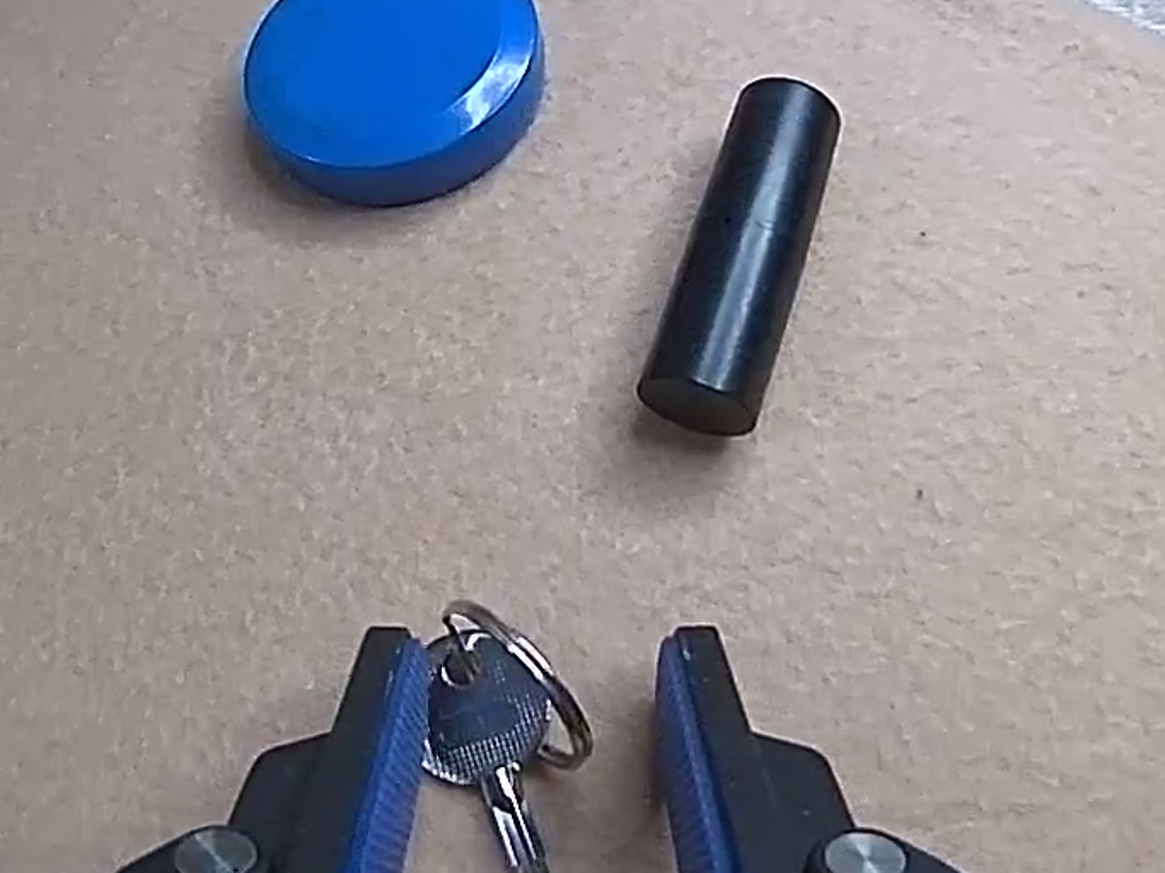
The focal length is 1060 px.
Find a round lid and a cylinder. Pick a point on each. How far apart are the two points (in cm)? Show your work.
Round lid: at (393, 92), depth ≈ 16.1 cm
Cylinder: at (742, 254), depth ≈ 13.9 cm
Gap across the image ≈ 5.8 cm
Depth gap = 16.1 - 13.9 = 2.2 cm
Distance = √(gap across the image² + depth gap²) = √(5.8² + 2.2²) = 6.2 cm
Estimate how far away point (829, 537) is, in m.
0.138
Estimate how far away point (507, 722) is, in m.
0.129
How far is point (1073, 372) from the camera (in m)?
0.142
